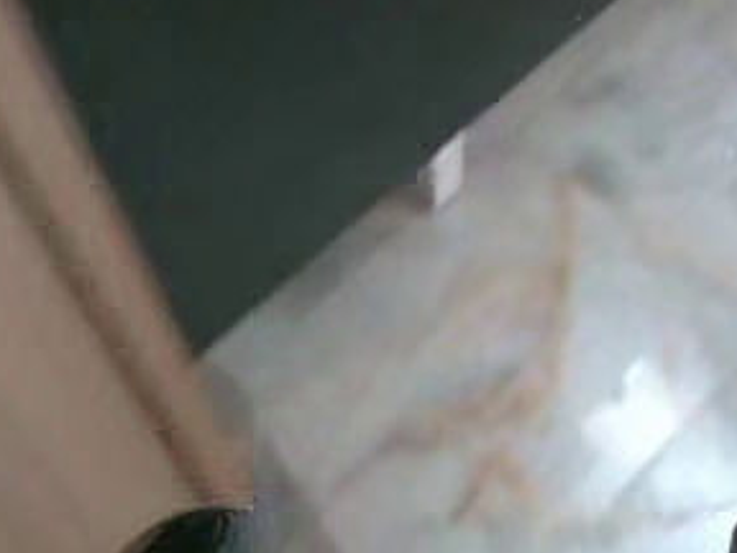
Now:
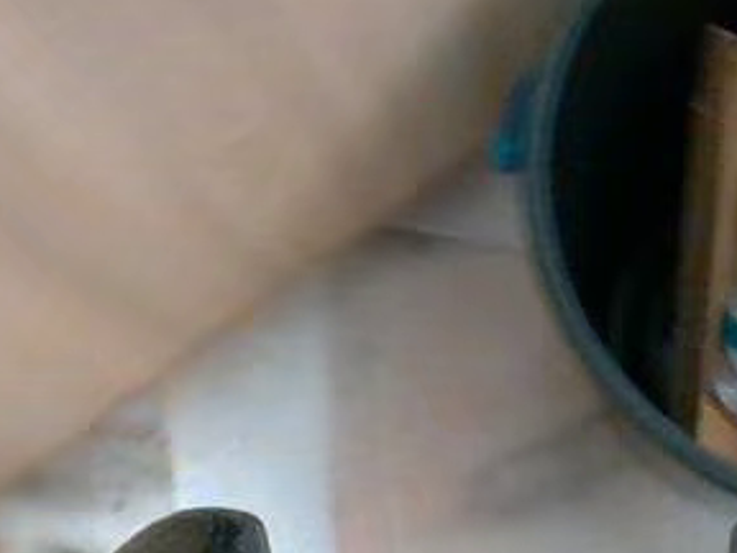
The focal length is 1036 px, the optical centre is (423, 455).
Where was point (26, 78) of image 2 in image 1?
out of view
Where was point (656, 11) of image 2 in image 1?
out of view
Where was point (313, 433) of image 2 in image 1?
out of view
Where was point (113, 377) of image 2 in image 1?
out of view
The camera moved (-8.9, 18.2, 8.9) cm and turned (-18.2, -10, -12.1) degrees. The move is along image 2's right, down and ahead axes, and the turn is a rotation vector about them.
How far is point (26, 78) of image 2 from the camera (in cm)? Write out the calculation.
In image 1: out of view, so can't triangulate
Depth ≈ 34.6 cm
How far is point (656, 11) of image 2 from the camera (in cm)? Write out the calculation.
In image 1: out of view, so can't triangulate
Depth ≈ 45.7 cm
